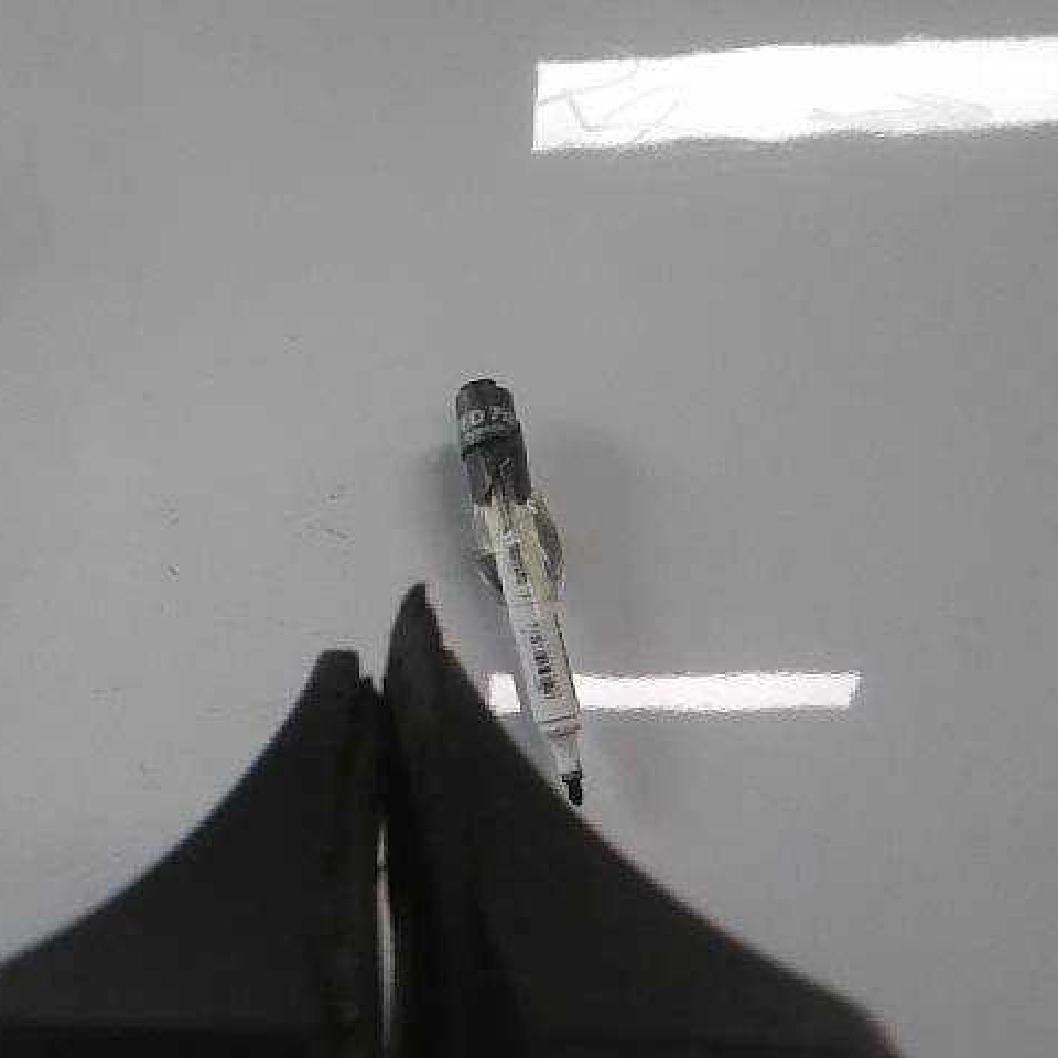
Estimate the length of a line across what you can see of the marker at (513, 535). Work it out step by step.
True size ≈ 13.2 cm
Edge pixels: (483, 381), (564, 785)
Size in pixels = √((564 − 483)² + (785 − 381)²) = 412 px
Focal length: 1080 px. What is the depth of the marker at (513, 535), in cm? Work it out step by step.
Depth = focal length × true size / size in pixels = 1080 × 13.2 / 412 = 34.6 cm
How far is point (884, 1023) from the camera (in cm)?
32.7
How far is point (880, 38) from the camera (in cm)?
42.1
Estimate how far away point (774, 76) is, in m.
0.418
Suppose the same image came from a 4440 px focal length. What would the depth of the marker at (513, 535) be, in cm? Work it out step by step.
Depth = focal length × true size / size in pixels = 4440 × 13.2 / 412 = 142.3 cm
